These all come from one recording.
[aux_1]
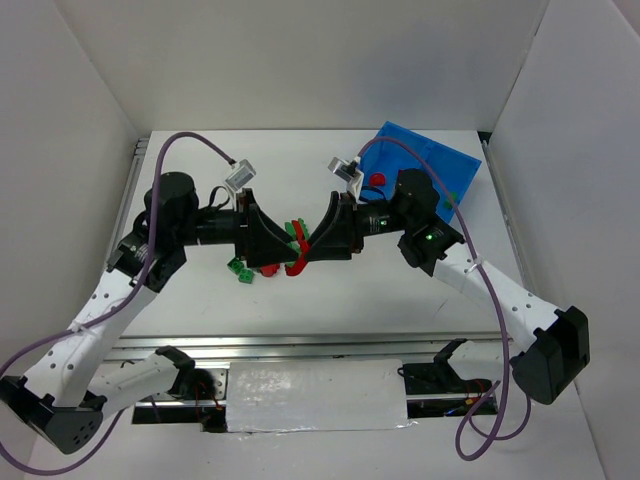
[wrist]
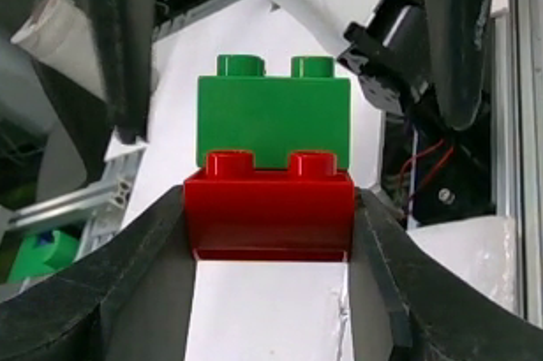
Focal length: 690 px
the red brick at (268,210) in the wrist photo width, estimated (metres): 0.017
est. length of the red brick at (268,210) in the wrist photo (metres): 0.031
